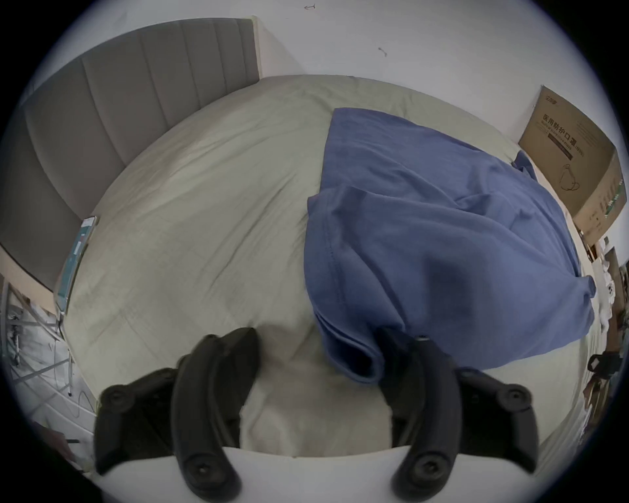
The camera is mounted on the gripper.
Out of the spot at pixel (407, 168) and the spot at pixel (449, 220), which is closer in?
the spot at pixel (449, 220)

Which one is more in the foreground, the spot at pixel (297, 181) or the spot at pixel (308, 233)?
the spot at pixel (308, 233)

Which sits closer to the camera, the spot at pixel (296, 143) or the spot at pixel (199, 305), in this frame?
the spot at pixel (199, 305)

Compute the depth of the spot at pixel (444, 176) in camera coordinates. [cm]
~19.2 cm

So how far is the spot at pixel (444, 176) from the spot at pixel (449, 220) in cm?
~7.5 cm

